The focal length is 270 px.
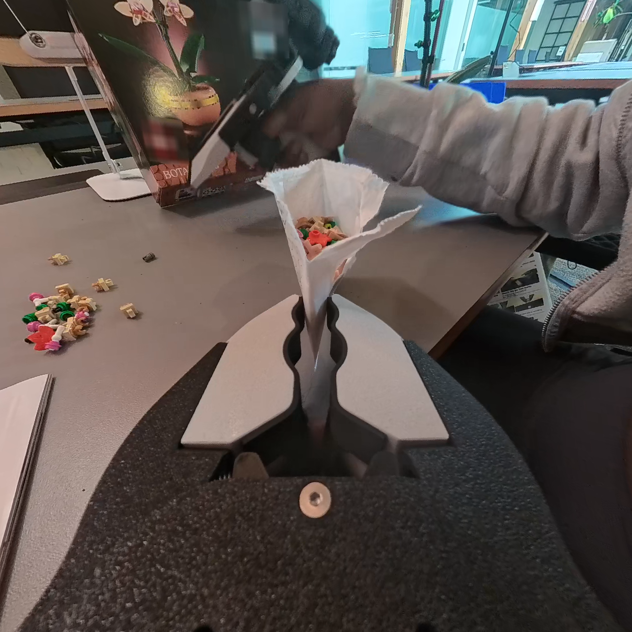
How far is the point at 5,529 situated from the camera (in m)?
0.100

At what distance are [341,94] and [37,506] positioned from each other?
1.151 ft

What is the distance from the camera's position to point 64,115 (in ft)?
4.093

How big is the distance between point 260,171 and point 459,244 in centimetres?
28.3

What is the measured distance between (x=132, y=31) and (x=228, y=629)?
0.456 meters

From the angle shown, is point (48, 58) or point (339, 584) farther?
point (48, 58)

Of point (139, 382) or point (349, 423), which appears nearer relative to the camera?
point (349, 423)

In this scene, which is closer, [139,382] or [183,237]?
[139,382]

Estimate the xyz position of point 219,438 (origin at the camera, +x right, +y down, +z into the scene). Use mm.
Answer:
(-24, 30, 65)

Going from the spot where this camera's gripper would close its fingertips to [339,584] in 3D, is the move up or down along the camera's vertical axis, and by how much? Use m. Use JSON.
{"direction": "down", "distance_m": 0.050}

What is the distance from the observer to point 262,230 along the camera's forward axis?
294 mm

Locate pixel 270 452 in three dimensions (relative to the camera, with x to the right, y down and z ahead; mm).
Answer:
(-12, 36, 71)

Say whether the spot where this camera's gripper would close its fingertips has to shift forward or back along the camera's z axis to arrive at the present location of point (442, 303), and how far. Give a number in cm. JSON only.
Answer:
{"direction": "forward", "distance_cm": 4.9}

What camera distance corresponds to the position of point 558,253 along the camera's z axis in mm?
355

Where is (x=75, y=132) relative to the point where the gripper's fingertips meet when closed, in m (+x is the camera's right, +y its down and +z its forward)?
(-1.152, -0.870, 1.125)

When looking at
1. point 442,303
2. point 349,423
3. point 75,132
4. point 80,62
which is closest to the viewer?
point 349,423

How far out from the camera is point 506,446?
0.062 m

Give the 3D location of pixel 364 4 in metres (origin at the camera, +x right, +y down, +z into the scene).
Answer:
(0.727, -4.638, 3.943)

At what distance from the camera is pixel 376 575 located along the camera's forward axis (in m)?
0.041

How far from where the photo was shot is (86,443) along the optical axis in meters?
0.125

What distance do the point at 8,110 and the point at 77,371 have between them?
1.690 meters

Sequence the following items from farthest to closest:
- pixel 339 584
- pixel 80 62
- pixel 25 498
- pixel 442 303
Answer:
pixel 80 62 > pixel 442 303 > pixel 25 498 > pixel 339 584

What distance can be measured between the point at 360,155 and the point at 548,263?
674mm

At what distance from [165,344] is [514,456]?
0.182 meters

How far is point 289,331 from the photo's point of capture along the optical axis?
10.0 centimetres

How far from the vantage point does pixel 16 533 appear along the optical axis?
0.101 m

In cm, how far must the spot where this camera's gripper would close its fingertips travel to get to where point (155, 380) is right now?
10.3
